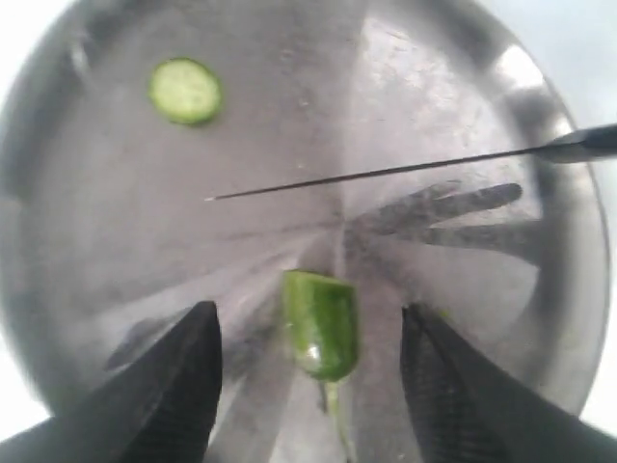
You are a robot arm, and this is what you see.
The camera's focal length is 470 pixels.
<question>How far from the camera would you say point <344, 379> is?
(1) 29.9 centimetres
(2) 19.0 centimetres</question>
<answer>(2)</answer>
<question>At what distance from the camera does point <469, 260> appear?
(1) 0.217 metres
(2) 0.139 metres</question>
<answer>(1)</answer>
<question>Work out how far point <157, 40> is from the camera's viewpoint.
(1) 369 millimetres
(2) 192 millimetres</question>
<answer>(2)</answer>
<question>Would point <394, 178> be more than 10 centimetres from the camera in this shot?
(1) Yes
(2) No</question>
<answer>(1)</answer>
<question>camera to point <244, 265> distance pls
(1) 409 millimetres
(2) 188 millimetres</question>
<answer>(2)</answer>
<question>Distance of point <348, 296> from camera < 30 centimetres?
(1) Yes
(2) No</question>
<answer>(1)</answer>
